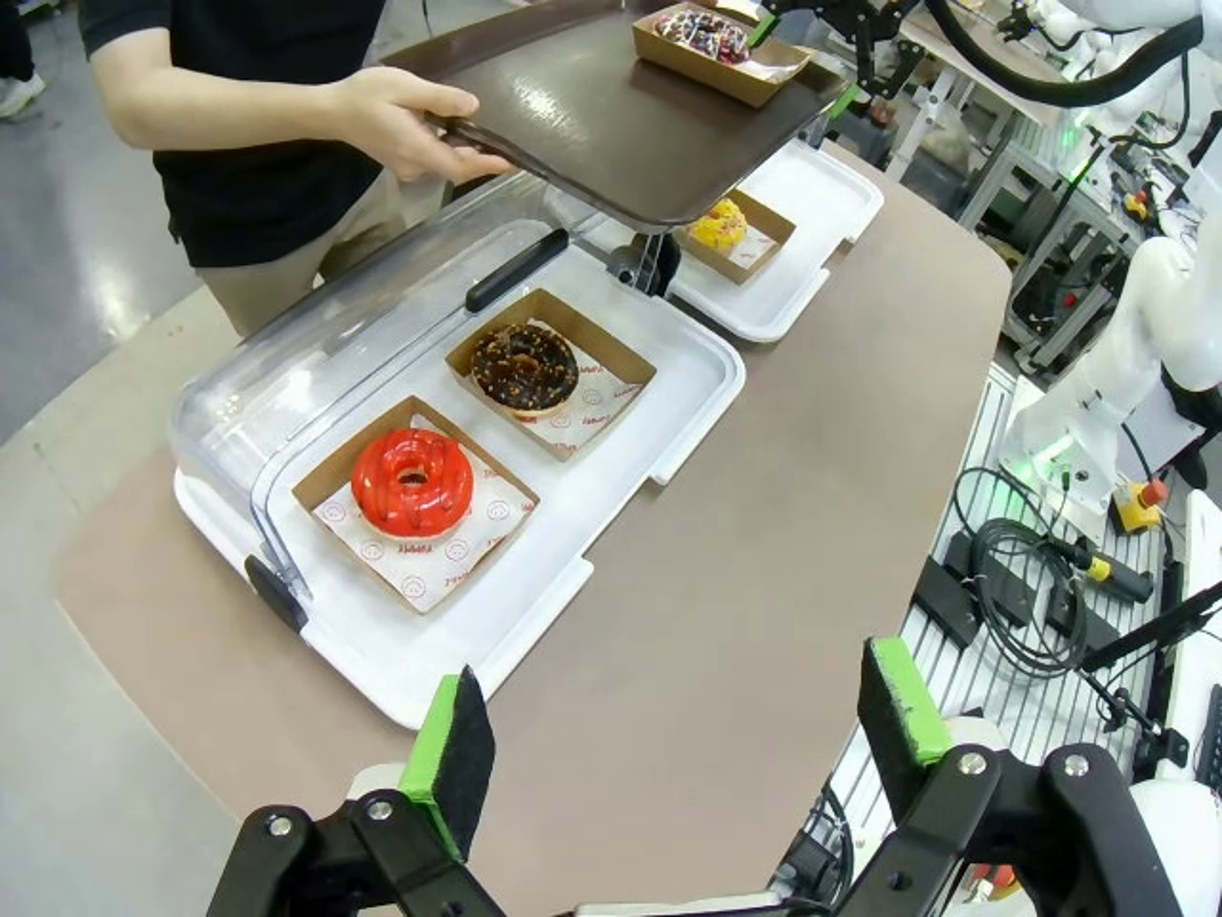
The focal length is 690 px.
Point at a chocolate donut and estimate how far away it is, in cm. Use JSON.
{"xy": [524, 363], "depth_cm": 59.5}
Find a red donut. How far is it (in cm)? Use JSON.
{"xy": [413, 482], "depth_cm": 51.2}
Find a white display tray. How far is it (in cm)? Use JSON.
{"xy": [392, 650], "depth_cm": 45.9}
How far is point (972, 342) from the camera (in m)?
0.819
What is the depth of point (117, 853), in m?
0.968
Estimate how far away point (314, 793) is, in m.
0.404
